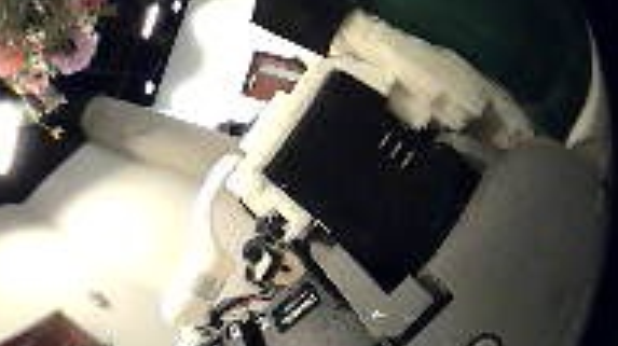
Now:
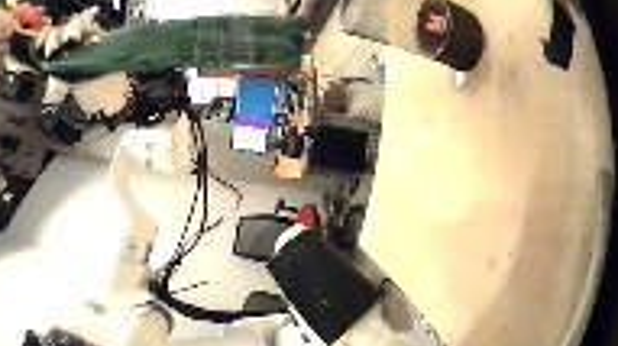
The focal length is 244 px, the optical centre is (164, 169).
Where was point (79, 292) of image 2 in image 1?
[89, 280]
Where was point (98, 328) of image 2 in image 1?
[100, 322]
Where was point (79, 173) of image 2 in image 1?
[108, 164]
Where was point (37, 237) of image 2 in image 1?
[56, 218]
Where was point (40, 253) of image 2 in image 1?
[57, 235]
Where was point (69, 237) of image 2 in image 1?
[87, 225]
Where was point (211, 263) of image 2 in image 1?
hidden
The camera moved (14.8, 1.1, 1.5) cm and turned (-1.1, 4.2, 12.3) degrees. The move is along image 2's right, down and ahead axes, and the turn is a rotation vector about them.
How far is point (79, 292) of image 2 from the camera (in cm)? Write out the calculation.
Match in image 1: (89, 280)
Lens distortion: too large to triangulate
Estimated depth ≈ 188.0 cm
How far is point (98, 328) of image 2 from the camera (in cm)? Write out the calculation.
Match in image 1: (100, 322)
Lens distortion: too large to triangulate
Estimated depth ≈ 154.8 cm
